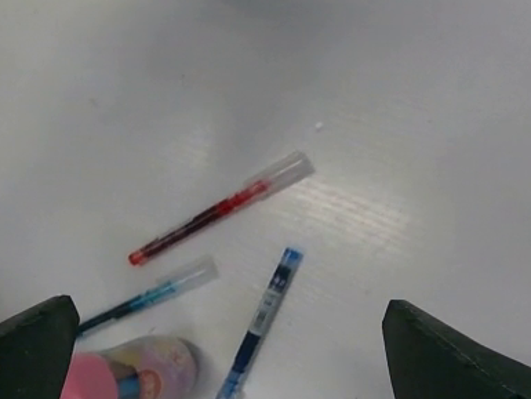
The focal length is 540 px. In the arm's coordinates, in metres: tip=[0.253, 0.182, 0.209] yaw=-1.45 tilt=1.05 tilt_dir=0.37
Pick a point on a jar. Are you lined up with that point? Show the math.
Jar: at (117, 384)
Where the gripper would land, going straight down: (366, 310)
Gap right in the picture ~ -0.110 m
Gap up in the picture ~ -0.038 m
Picture right, in the arm's axes = (cos(yaw), sin(yaw)) = (cos(-1.45), sin(-1.45)) = (0.121, -0.993)
Picture up, in the arm's axes = (-sin(yaw), cos(yaw)) = (0.993, 0.121)
Move = gap right * picture right + gap up * picture up = -0.110 * (0.121, -0.993) + (-0.038) * (0.993, 0.121) = (-0.051, 0.105) m
New position = tip + move = (0.253, 0.182) + (-0.051, 0.105) = (0.202, 0.287) m
Distance to move = sqrt((-0.051)**2 + 0.105**2) = 0.117 m
Lined up (within 0.02 m)? 0.117 >= 0.02, so no
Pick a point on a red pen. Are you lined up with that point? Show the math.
Red pen: at (222, 209)
Where the gripper would land, going straight down: (366, 310)
Gap right in the picture ~ -0.091 m
Gap up in the picture ~ 0.065 m
Picture right, in the arm's axes = (cos(yaw), sin(yaw)) = (cos(-1.45), sin(-1.45)) = (0.121, -0.993)
Picture up, in the arm's axes = (-sin(yaw), cos(yaw)) = (0.993, 0.121)
Move = gap right * picture right + gap up * picture up = -0.091 * (0.121, -0.993) + 0.065 * (0.993, 0.121) = (0.054, 0.098) m
New position = tip + move = (0.253, 0.182) + (0.054, 0.098) = (0.307, 0.280) m
Distance to move = sqrt(0.054**2 + 0.098**2) = 0.112 m
Lined up (within 0.02 m)? 0.112 >= 0.02, so no
